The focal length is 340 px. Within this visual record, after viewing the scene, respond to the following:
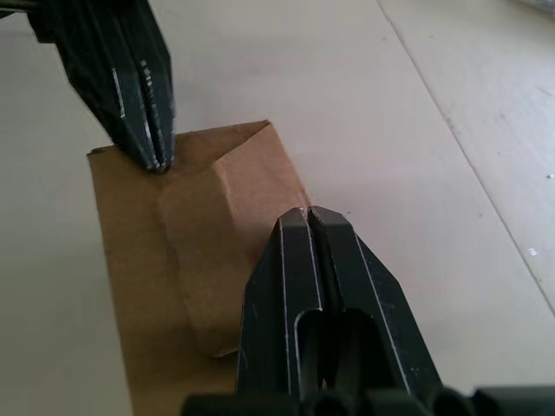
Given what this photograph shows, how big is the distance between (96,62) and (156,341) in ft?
0.284

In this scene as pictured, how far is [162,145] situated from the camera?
0.110 metres

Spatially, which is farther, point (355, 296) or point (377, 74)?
point (377, 74)

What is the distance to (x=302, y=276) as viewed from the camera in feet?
0.220

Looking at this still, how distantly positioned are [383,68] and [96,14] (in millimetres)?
215

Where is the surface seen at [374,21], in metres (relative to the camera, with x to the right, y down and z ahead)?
(0.086, -0.161, 0.297)

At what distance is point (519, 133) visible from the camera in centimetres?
25.5

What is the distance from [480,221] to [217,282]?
0.179 m

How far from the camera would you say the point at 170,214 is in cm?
10.6

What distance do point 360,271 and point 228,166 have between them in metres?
0.063

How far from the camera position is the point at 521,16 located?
0.341m

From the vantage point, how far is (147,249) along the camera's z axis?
0.103 meters

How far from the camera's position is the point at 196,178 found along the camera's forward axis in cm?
11.1

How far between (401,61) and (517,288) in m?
0.186

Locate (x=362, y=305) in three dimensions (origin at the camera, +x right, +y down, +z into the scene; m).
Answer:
(0.015, 0.018, 0.061)

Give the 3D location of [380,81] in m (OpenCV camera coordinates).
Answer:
(0.079, -0.094, 0.258)

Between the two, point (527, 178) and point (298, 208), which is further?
point (527, 178)

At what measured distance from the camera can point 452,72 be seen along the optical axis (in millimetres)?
279

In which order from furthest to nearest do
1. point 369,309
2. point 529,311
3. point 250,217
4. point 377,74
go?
point 377,74, point 529,311, point 250,217, point 369,309

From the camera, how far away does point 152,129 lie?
11.1 centimetres

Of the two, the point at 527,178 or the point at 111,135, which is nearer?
the point at 111,135

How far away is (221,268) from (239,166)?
0.119 feet

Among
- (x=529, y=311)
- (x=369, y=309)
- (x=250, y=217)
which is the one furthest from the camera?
(x=529, y=311)
